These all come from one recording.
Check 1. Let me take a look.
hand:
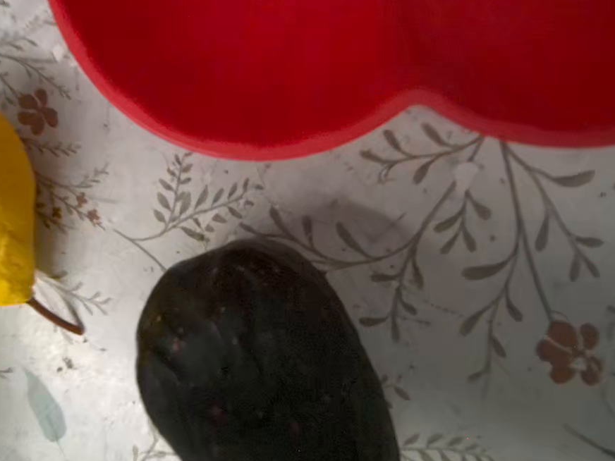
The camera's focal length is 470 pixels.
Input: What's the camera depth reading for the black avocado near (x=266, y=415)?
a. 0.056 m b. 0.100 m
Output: b
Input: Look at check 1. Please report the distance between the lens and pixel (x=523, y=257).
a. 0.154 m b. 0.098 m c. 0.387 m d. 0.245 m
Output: a
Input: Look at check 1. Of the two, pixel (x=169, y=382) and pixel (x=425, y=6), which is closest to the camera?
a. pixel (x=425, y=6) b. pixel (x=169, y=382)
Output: b
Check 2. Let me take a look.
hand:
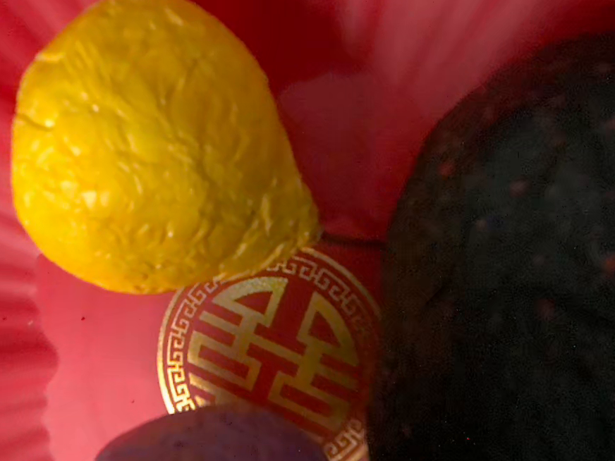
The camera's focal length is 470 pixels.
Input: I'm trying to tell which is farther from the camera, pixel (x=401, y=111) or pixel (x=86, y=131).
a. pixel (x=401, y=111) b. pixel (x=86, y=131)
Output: a
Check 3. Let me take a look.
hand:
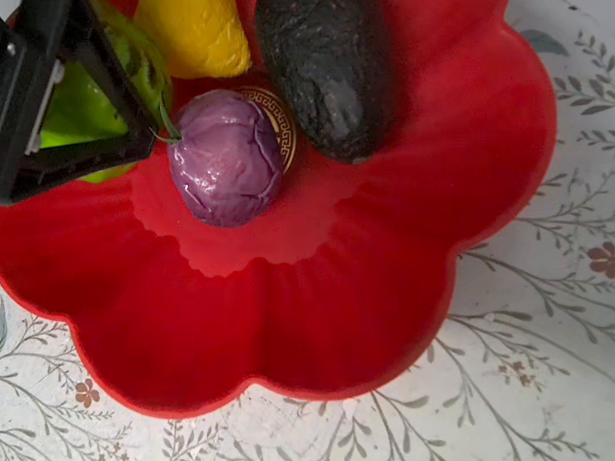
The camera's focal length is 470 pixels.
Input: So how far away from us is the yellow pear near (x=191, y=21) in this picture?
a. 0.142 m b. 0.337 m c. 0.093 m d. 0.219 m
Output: d
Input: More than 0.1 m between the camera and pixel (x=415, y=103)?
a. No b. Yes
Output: b
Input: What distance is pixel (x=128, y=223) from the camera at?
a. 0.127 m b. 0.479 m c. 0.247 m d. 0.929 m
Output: c
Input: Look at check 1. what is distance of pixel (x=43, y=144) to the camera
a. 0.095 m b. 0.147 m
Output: b
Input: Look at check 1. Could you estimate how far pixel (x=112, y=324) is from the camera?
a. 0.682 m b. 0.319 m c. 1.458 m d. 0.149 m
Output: d
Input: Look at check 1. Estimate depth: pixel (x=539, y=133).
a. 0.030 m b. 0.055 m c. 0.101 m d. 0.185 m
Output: c
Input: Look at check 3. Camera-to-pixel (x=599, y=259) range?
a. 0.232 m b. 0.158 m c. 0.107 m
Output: a
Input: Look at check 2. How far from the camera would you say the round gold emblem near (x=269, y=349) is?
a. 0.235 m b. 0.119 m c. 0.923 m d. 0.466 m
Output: b
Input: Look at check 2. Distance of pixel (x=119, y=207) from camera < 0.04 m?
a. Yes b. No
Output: b
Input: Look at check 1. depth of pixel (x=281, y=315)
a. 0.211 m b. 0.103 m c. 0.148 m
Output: b
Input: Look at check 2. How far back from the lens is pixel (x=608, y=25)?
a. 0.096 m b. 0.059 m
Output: a
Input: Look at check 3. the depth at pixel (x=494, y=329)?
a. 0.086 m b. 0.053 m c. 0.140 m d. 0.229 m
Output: d
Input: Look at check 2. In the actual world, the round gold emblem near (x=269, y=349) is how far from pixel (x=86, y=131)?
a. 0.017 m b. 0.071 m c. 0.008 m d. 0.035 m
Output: b
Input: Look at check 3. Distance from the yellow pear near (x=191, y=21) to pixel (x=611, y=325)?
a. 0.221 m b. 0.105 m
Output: a
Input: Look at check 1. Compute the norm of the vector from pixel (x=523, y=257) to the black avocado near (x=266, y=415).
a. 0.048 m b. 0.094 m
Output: b
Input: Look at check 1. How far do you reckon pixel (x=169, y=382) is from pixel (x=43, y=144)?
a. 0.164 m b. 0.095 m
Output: b
